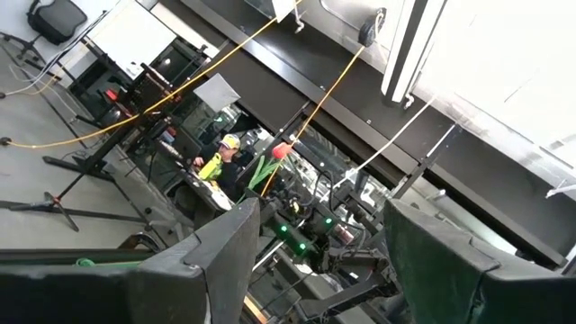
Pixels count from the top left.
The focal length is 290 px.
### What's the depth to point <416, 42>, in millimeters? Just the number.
1769

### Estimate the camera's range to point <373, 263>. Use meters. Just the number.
0.770

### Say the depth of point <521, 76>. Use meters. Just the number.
2.367

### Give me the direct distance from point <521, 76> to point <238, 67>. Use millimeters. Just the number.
3049

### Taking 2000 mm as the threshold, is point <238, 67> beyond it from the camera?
yes

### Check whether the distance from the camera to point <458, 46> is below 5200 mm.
yes

